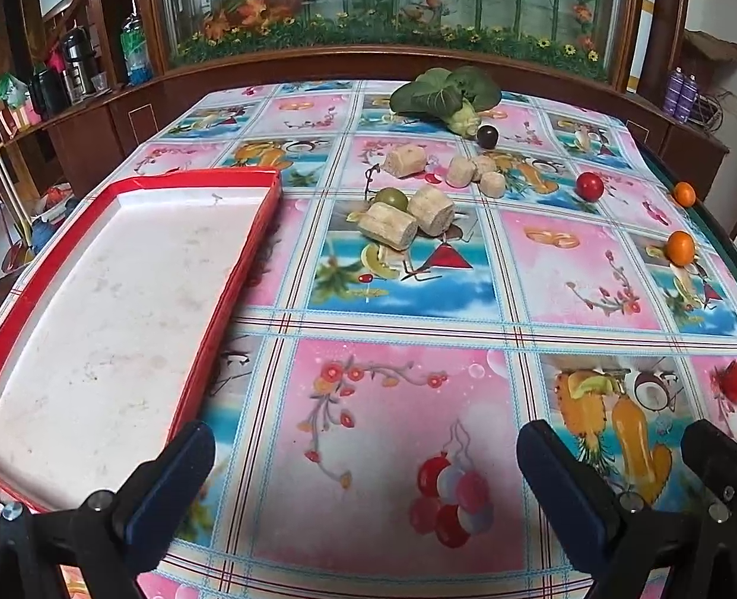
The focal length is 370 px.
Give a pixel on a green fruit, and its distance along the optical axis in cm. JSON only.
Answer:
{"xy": [391, 197], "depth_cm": 27.0}

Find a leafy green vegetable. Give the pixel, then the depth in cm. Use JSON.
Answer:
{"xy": [444, 92], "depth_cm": 39.6}

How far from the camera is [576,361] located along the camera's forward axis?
19.7 centimetres

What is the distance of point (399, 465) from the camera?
15.8cm

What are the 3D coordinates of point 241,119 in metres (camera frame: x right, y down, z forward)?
(-0.186, -0.267, 0.469)

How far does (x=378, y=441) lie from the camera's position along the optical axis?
16.7 cm

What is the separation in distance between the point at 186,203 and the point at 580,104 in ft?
4.549

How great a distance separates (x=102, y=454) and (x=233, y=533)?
3.56 inches

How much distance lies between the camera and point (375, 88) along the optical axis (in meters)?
0.507

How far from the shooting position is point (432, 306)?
22.6cm

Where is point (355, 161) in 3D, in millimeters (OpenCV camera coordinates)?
(-13, -145, 362)

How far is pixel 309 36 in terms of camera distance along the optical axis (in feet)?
3.392

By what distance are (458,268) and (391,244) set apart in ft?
0.163

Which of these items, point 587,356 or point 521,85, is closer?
point 587,356

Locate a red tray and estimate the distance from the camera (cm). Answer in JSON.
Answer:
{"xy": [246, 259], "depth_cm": 22.3}

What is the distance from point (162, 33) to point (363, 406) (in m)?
1.552

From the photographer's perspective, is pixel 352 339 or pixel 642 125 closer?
pixel 352 339

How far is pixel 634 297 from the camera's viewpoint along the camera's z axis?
23.5 centimetres

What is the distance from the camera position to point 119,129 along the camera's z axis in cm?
107.7
